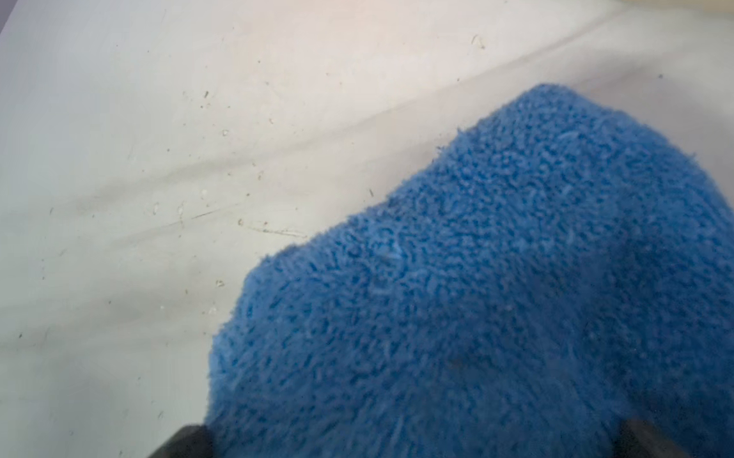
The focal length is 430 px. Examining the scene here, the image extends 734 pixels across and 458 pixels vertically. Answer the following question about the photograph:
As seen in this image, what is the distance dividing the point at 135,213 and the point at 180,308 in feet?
0.215

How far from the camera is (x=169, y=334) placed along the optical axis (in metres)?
0.207

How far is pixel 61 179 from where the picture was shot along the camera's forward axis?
28.6 cm

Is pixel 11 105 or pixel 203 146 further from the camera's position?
pixel 11 105

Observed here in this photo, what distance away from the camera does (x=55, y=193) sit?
0.935 feet

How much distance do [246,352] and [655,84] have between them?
0.139 meters

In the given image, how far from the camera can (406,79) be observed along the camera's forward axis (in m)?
0.174

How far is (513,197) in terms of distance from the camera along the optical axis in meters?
0.096

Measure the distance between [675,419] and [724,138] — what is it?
0.257 ft

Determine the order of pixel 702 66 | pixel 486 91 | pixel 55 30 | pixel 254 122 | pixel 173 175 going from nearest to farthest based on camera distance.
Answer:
pixel 702 66 → pixel 486 91 → pixel 254 122 → pixel 173 175 → pixel 55 30

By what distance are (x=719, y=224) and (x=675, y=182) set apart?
1.2 centimetres

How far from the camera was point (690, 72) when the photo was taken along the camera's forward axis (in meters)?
0.122

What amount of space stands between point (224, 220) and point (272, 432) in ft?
0.428

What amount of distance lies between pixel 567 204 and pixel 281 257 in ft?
0.221

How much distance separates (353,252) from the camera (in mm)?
99

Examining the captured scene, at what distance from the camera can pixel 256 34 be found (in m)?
0.228

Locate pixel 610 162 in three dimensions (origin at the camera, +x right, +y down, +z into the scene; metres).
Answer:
(0.057, -0.015, 0.095)

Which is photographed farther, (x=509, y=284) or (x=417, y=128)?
(x=417, y=128)

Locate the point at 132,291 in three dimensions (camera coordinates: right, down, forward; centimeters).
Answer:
(-11.4, 2.8, 22.6)

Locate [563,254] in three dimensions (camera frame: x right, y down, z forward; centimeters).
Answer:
(4.4, 0.5, 9.2)

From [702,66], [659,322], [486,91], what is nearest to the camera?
[659,322]

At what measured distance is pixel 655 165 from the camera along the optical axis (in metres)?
0.093
